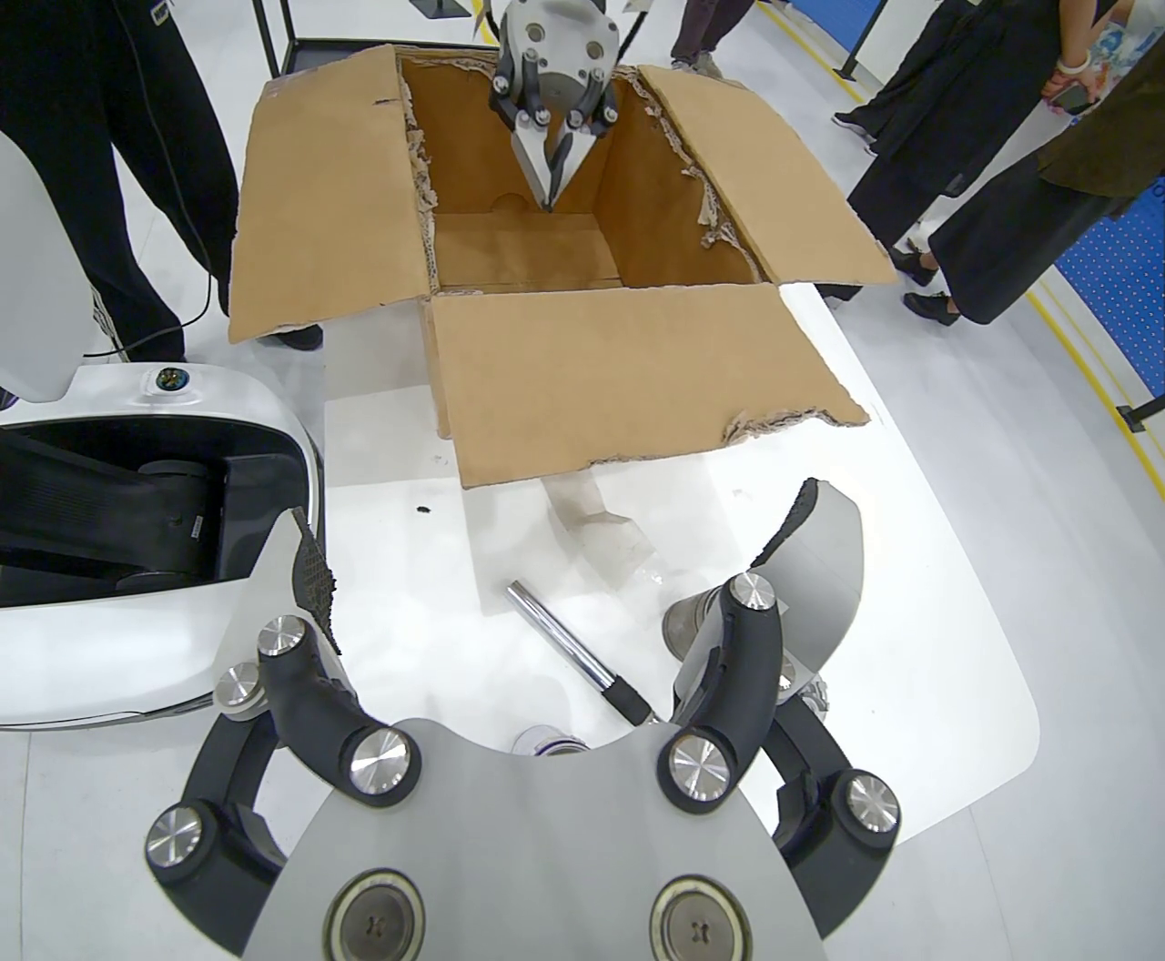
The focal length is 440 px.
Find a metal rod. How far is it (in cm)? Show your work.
Position in the image: (540, 619)
Edge pixels: (508, 586), (610, 686)
Apparent span = √((610 − 508)² + (686 − 586)²) = 143 px
True span ≈ 10.3 cm
Depth = focal length × true span / apparent span = 440 × 10.3 / 143 = 31.7 cm
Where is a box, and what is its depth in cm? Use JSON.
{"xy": [621, 325], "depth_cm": 25.3}
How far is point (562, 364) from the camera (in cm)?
23.3
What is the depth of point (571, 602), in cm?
34.0
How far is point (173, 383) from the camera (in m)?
0.71
